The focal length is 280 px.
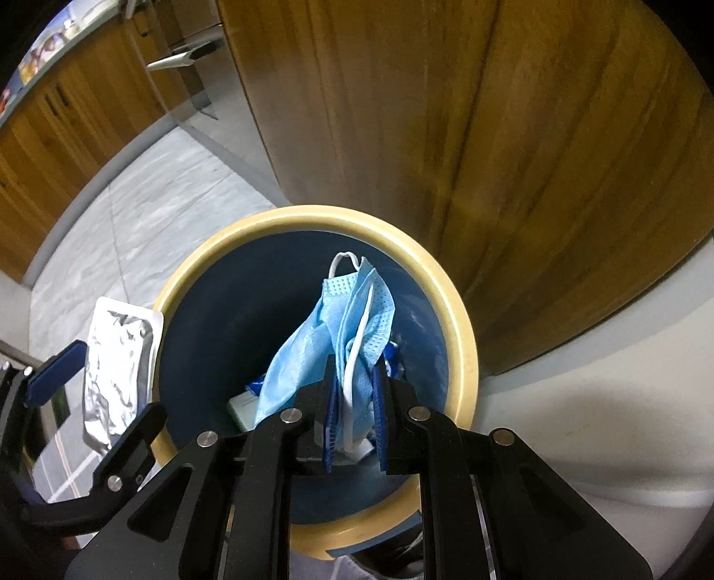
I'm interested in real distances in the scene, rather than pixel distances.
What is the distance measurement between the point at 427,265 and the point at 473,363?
0.075m

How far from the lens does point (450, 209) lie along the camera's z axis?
0.185m

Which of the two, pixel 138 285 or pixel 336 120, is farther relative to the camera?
pixel 138 285

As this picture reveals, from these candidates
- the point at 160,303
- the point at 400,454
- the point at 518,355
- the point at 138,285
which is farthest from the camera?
the point at 138,285

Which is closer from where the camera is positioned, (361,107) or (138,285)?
(361,107)

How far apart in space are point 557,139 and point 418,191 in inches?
4.71

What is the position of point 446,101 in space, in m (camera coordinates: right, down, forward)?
(0.049, -0.107, 0.118)

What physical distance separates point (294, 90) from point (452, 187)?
178 millimetres

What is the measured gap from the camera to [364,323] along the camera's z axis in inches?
4.32

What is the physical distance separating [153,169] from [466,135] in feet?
3.855

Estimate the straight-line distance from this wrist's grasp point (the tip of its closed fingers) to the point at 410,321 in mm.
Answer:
124

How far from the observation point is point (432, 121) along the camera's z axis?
13.7cm

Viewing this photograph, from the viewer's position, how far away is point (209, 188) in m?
0.661

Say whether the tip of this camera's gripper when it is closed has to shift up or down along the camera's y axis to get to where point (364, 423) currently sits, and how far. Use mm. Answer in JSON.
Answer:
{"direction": "down", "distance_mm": 19}

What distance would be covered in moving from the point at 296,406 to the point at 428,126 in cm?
16.6

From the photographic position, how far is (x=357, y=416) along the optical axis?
10.6 centimetres

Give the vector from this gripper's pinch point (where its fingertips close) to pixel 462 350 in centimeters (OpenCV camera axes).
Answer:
(6.6, -0.1, 3.4)

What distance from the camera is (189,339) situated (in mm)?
222

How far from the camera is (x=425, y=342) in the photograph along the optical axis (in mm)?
229

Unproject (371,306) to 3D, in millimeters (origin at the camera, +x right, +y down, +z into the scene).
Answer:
(6, 5, 116)

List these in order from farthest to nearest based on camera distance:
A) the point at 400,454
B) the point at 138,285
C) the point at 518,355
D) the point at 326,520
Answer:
1. the point at 138,285
2. the point at 518,355
3. the point at 326,520
4. the point at 400,454

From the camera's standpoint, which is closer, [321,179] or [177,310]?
[177,310]

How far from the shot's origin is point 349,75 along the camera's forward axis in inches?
5.88

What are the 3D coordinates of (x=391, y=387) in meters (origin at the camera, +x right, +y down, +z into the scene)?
(0.013, 0.034, 0.098)

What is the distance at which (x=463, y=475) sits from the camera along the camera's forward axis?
0.052 m

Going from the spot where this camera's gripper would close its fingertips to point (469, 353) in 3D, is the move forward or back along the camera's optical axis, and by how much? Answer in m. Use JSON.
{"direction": "forward", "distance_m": 0.032}

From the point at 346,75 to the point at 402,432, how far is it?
21.5 centimetres
